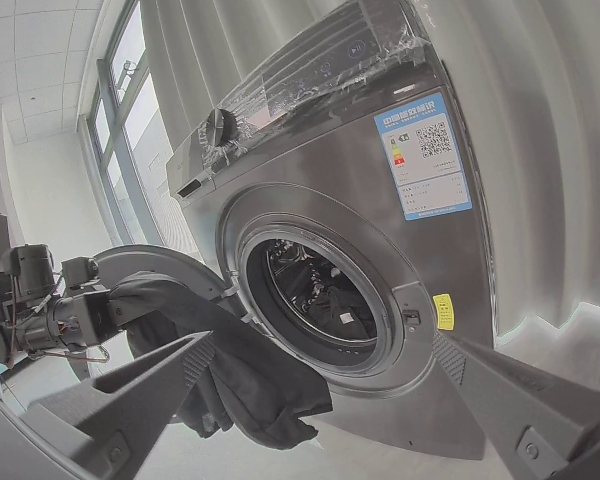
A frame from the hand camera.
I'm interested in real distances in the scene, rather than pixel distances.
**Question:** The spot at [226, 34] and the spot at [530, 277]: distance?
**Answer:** approximately 133.3 centimetres

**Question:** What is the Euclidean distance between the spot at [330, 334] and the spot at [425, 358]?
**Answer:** approximately 26.3 centimetres

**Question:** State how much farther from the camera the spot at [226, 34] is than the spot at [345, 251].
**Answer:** approximately 38.2 centimetres

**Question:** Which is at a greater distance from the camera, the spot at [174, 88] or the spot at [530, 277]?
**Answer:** the spot at [174, 88]

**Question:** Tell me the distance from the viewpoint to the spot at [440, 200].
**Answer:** approximately 19.7 centimetres

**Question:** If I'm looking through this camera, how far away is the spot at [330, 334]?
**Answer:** approximately 53.2 centimetres

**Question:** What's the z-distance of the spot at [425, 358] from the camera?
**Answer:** approximately 29.6 centimetres

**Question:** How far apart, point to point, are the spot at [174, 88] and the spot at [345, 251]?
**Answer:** approximately 120.5 centimetres

